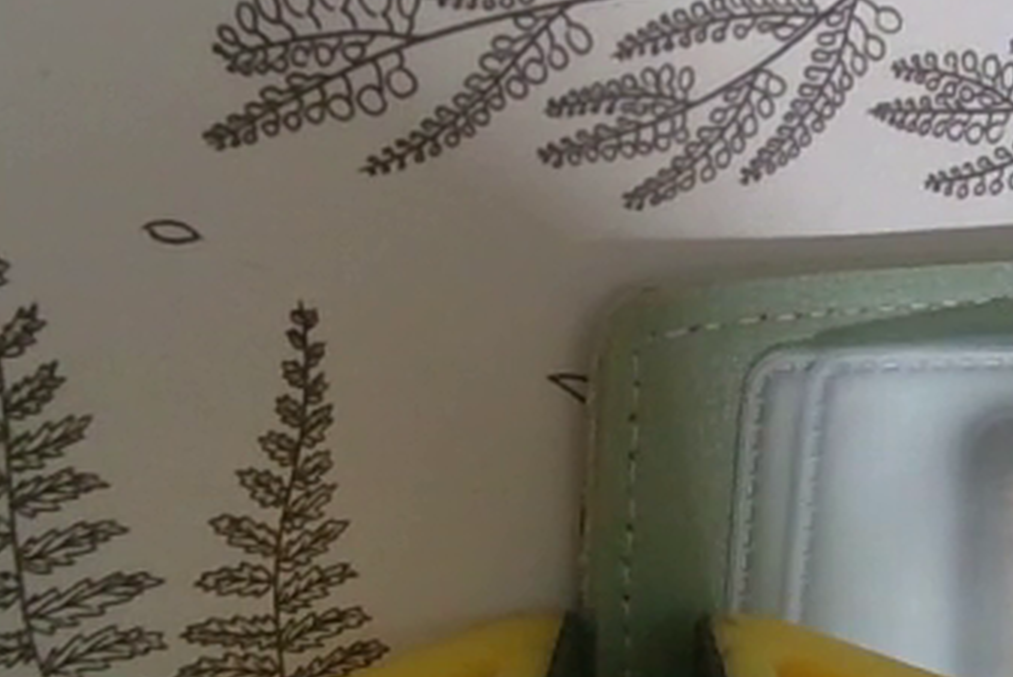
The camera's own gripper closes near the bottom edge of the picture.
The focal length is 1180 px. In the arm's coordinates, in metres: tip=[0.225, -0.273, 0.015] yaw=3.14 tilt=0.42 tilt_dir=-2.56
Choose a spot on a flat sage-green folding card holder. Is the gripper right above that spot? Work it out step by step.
Flat sage-green folding card holder: at (656, 416)
Going straight down, the gripper lands at: (640, 665)
Gap right in the picture ≈ 0.002 m
Gap up in the picture ≈ 0.021 m
Picture right, in the arm's axes = (cos(yaw), sin(yaw)) = (cos(3.14), sin(3.14)) = (-1.000, 0.002)
Picture up, in the arm's axes = (-sin(yaw), cos(yaw)) = (-0.002, -1.000)
Move = gap right · picture right + gap up · picture up = 0.002 · (-1.000, 0.002) + 0.021 · (-0.002, -1.000) = (-0.002, -0.021) m
Target = tip + move = (0.225, -0.273) + (-0.002, -0.021) = (0.223, -0.294) m
Length of the move = √((-0.002)² + (-0.021)²) = 0.021 m
Lined up (within 0.02 m)? 0.021 ≥ 0.02, so no
